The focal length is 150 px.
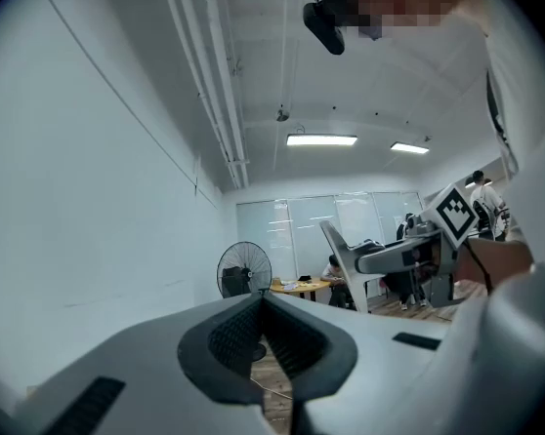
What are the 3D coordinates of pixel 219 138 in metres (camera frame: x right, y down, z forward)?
(-0.660, -1.000, 1.660)

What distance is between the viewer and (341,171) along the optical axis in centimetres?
343.9

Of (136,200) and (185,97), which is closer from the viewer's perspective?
(136,200)

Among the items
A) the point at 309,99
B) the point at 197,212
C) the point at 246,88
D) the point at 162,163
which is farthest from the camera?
the point at 309,99

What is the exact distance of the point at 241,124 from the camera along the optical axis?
6.675 ft

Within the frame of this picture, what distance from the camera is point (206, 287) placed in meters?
1.613

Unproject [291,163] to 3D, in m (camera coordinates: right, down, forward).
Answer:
(0.459, -1.280, 3.362)

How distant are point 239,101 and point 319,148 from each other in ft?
7.664

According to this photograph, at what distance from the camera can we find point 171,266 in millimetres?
986

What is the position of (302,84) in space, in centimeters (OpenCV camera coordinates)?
(54.2, -226.0, 198.9)

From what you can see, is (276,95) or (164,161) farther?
(276,95)

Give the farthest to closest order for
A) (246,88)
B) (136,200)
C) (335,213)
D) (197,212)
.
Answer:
(335,213) > (246,88) > (197,212) > (136,200)

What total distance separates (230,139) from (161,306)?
197.2cm

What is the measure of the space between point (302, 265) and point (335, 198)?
66.35 inches

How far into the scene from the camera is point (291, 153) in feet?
11.171

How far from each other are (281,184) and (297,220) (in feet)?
2.853

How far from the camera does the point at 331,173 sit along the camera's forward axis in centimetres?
340.0

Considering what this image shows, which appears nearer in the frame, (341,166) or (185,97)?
(185,97)

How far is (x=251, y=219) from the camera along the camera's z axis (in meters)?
2.977

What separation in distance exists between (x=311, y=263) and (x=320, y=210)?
1161 millimetres

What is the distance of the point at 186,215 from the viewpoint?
4.446 feet

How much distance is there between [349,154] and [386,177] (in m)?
1.265

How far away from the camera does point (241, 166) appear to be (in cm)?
235.5
